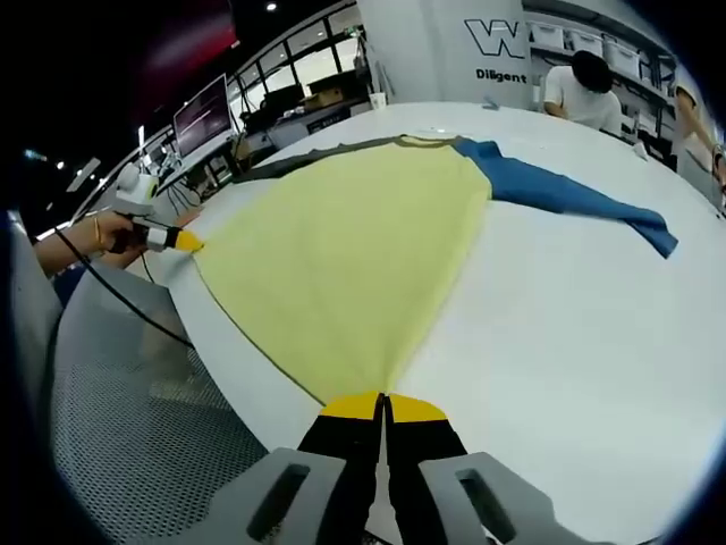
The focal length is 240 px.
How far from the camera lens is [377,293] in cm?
17.4

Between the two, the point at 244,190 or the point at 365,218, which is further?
the point at 244,190

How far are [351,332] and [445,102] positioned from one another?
1.108 metres

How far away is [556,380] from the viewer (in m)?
0.104

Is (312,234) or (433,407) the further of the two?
(312,234)

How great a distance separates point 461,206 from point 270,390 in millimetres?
234

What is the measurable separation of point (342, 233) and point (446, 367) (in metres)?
0.163

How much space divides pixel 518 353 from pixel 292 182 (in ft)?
1.367

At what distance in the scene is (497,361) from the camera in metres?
0.123

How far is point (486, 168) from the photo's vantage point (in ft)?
0.882

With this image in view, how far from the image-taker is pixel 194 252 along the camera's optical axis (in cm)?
31.0

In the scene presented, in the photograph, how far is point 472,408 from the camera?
0.110 m

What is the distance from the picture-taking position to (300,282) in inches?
7.93

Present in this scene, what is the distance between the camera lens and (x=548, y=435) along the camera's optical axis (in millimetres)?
85

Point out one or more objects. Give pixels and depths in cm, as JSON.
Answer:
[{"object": "blue sleeve", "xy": [573, 199], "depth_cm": 19.9}]

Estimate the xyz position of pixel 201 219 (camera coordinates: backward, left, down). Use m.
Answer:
(-0.424, 0.395, -0.149)

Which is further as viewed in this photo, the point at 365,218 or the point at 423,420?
the point at 365,218

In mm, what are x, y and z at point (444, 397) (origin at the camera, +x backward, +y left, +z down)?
(-118, -37, 61)
